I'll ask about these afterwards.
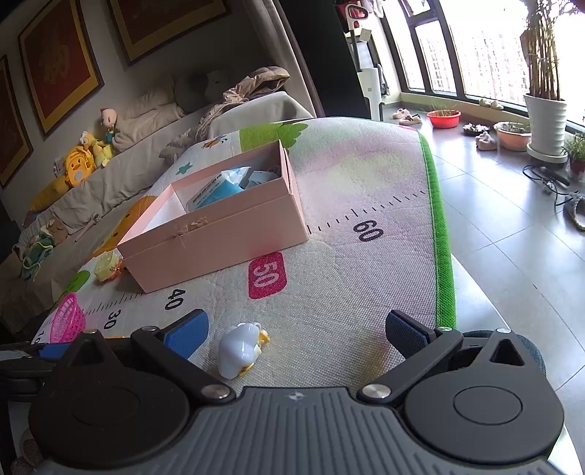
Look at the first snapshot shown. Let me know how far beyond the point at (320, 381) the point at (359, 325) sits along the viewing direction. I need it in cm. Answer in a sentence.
The depth of the point at (359, 325) minus the depth of the point at (320, 381) comes out to 2.4 cm.
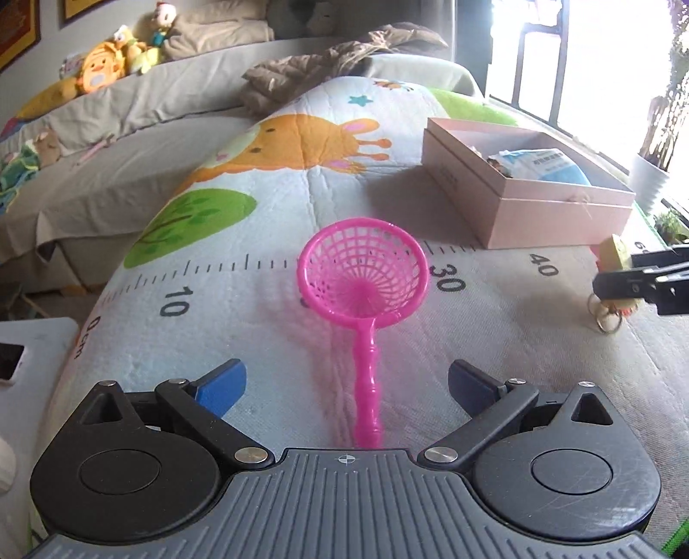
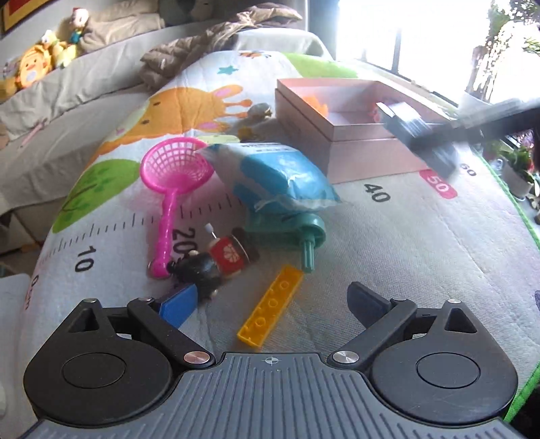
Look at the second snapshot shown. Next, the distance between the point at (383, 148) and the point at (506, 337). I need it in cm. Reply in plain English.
Straight-line distance, the point at (383, 148) to the point at (506, 337): 35.4 cm.
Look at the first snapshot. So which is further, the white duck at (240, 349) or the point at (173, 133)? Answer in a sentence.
Looking at the white duck at (240, 349) and the point at (173, 133), the one further back is the point at (173, 133).
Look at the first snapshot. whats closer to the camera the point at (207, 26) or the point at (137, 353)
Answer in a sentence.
Between the point at (207, 26) and the point at (137, 353), the lens is nearest to the point at (137, 353).
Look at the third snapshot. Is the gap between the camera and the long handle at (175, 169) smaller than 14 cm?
no
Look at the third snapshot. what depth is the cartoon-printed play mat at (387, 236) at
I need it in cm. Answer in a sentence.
In camera coordinates, the cartoon-printed play mat at (387, 236) has a depth of 21.5 cm.
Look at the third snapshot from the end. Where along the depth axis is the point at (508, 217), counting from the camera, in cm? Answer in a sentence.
The distance between the lens and the point at (508, 217) is 94.7 cm.
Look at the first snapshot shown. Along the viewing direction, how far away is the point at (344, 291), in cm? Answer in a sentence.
From where the picture was taken, the point at (344, 291) is about 19.6 cm away.
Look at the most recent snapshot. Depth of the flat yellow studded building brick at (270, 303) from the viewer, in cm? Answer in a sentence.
The flat yellow studded building brick at (270, 303) lies at roughly 16.3 cm from the camera.
